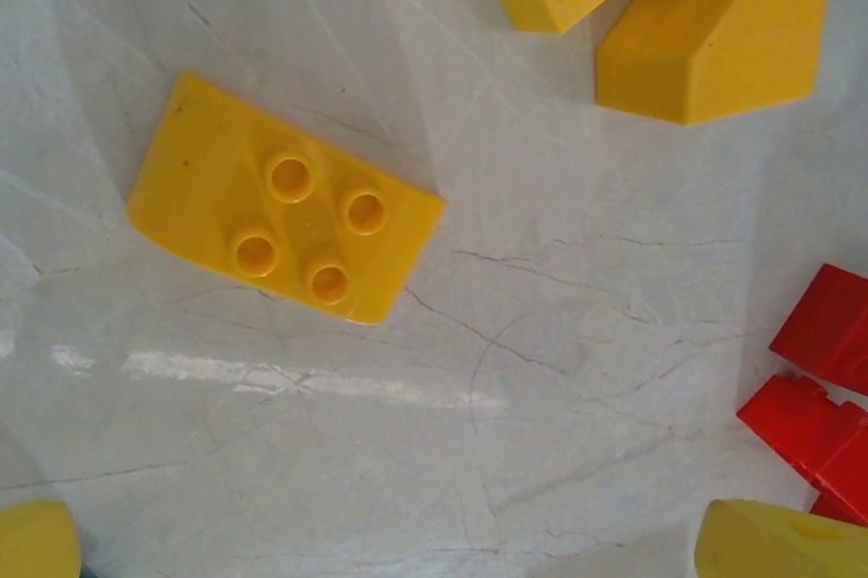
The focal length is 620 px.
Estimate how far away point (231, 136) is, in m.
0.11
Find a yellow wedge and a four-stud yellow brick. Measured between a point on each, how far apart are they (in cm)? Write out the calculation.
Yellow wedge: at (715, 37), depth ≈ 11.6 cm
Four-stud yellow brick: at (288, 218), depth ≈ 12.0 cm
Gap in the image plane ≈ 8.8 cm
Depth gap = 12.0 - 11.6 = 0.4 cm
Total distance = sqrt(gap in the image plane^2 + depth gap^2) = sqrt(8.8^2 + 0.4^2) = 8.8 cm
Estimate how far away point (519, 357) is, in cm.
17.4
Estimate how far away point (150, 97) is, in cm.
12.3
